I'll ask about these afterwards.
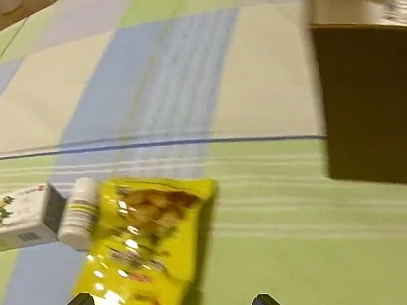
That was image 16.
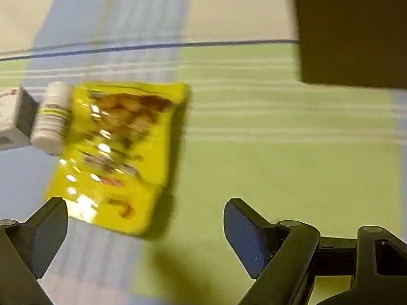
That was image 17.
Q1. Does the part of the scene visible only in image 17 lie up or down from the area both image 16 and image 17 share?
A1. Down

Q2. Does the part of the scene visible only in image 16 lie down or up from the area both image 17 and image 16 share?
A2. Up

